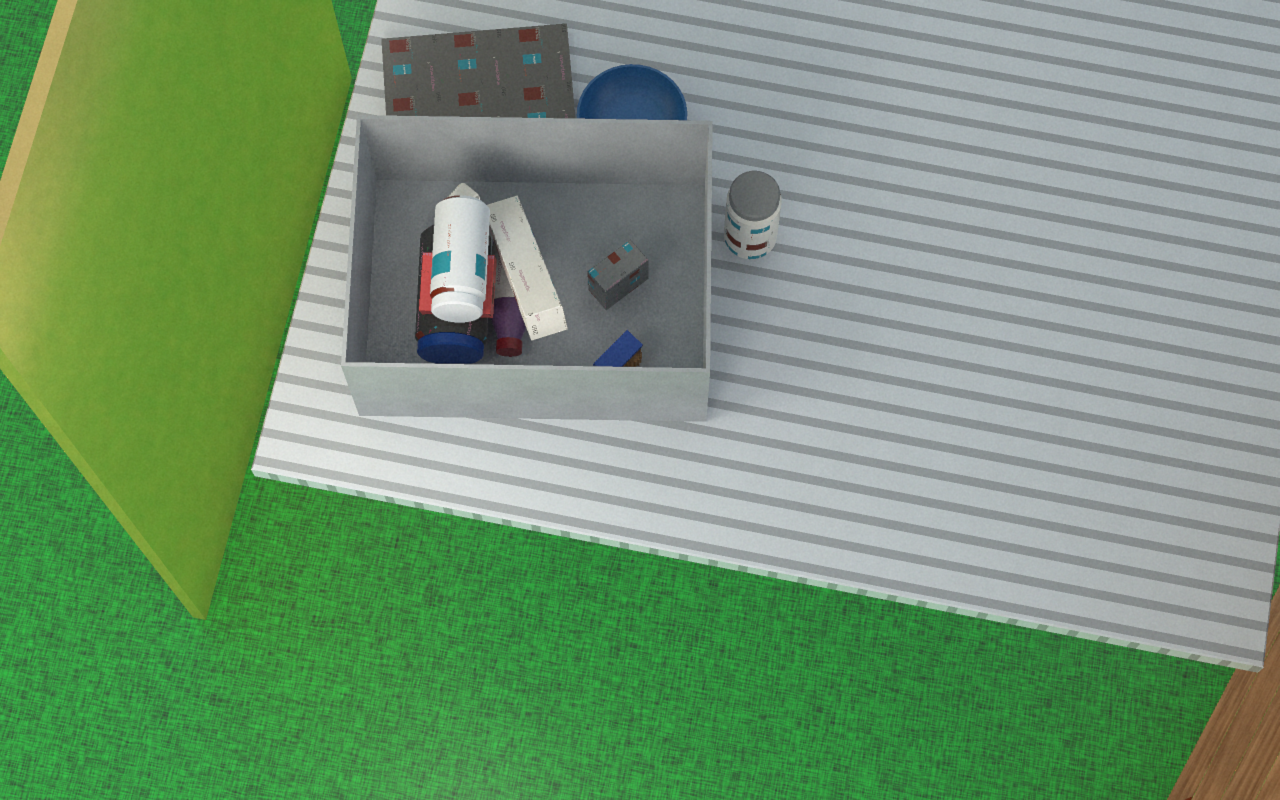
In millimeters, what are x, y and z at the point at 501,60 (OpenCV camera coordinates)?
(-168, -411, 2835)

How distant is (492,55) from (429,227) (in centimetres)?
26.6

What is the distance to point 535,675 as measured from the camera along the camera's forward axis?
11.435 ft

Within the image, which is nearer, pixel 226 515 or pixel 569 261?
pixel 569 261

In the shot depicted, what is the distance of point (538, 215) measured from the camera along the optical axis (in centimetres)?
277.8

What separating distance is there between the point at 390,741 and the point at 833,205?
1159mm

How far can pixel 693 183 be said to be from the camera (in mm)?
2786

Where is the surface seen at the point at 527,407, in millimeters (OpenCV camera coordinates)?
(-128, 9, 2661)

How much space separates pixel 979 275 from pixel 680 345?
363 mm

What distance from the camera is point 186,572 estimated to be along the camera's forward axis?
10.960 feet

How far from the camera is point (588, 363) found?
2718 millimetres

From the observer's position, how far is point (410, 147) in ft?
8.875

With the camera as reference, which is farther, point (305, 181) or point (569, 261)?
point (305, 181)

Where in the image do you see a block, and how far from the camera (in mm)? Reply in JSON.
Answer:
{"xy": [619, 351], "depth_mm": 2685}

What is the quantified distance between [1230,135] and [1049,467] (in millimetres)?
481

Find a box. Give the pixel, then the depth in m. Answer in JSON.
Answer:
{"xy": [618, 274], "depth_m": 2.689}

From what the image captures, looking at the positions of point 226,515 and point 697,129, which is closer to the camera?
point 697,129

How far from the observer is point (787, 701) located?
11.390ft

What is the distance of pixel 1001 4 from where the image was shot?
2.871 metres
